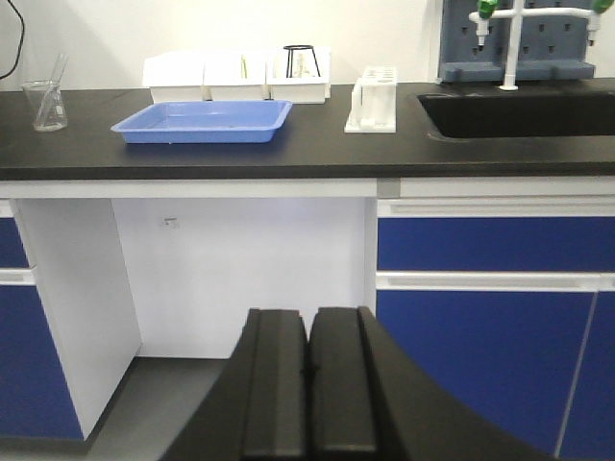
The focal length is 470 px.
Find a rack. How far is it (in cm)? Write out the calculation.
Position in the image: (373, 100)
Opposite edges: (352, 99), (395, 99)
Size in pixels = 395 - 352 = 43 px
True size ~ 9.1 cm
Depth = focal length * true size / size in pixels = 470 * 9.1 / 43 = 99.5 cm
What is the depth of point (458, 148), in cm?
82.7
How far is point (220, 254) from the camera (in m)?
1.300
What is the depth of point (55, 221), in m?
1.005
